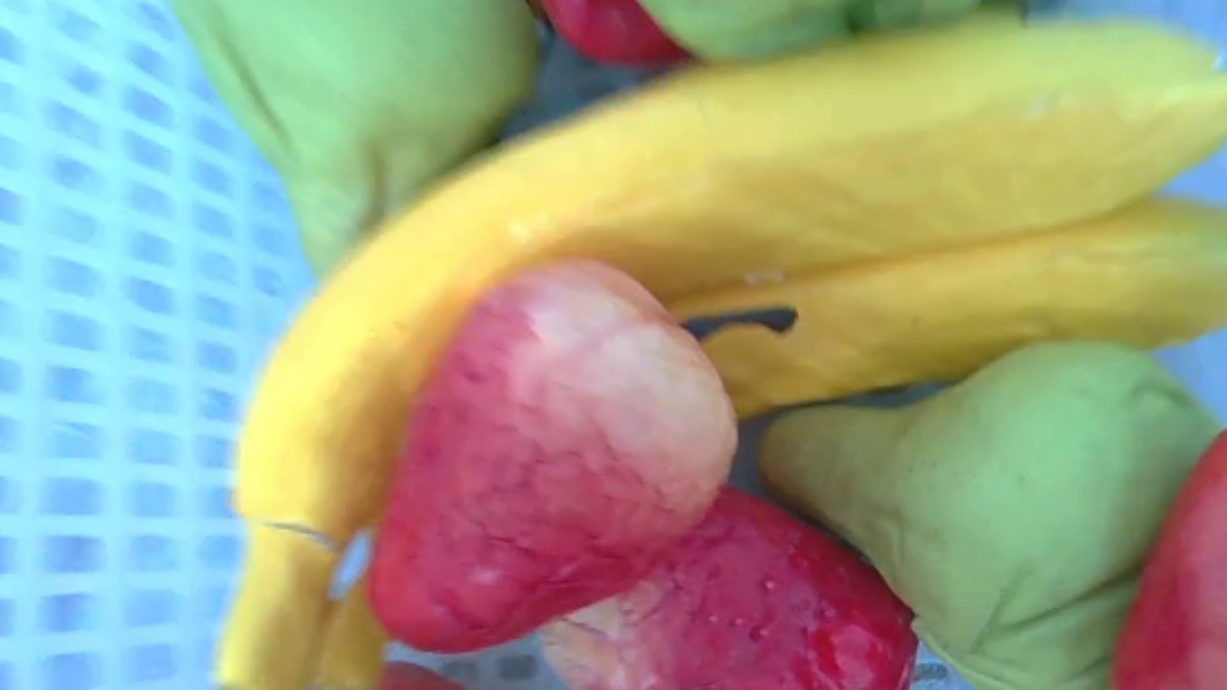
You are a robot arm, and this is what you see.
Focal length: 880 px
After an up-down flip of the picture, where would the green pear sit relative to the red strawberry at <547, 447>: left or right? right
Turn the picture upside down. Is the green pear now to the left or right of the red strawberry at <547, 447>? left
